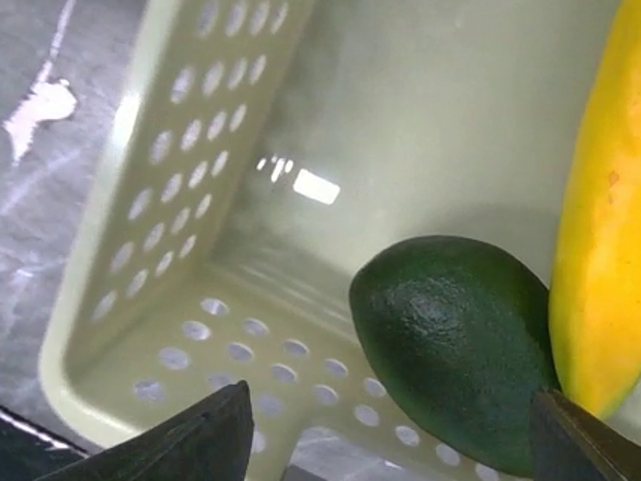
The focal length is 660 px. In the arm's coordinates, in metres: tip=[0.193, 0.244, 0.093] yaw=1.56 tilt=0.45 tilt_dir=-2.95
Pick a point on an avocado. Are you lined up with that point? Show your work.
Avocado: pixel (445, 294)
Spot straight below the gripper: (407, 335)
Offset right in the image ~ 0.010 m
Offset up in the image ~ 0.011 m
Image right, in the arm's axes = (cos(yaw), sin(yaw)) = (cos(1.56), sin(1.56)) = (0.011, 1.000)
Image up, in the arm's axes = (-sin(yaw), cos(yaw)) = (-1.000, 0.011)
Move = offset right * image right + offset up * image up = 0.010 * (0.011, 1.000) + 0.011 * (-1.000, 0.011) = (-0.011, 0.010) m
New position = tip + move = (0.193, 0.244) + (-0.011, 0.010) = (0.182, 0.254) m
Length of the move = sqrt((-0.011)**2 + 0.010**2) = 0.015 m
Lined up (within 0.02 m)? 0.015 < 0.02, so yes
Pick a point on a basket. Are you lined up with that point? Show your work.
Basket: pixel (349, 113)
Spot straight below the gripper: (407, 335)
Offset right in the image ~ -0.024 m
Offset up in the image ~ 0.053 m
Image right, in the arm's axes = (cos(yaw), sin(yaw)) = (cos(1.56), sin(1.56)) = (0.011, 1.000)
Image up, in the arm's axes = (-sin(yaw), cos(yaw)) = (-1.000, 0.011)
Move = offset right * image right + offset up * image up = -0.024 * (0.011, 1.000) + 0.053 * (-1.000, 0.011) = (-0.053, -0.023) m
New position = tip + move = (0.193, 0.244) + (-0.053, -0.023) = (0.140, 0.221) m
Length of the move = sqrt((-0.053)**2 + (-0.023)**2) = 0.058 m
Lined up (within 0.02 m)? 0.058 >= 0.02, so no
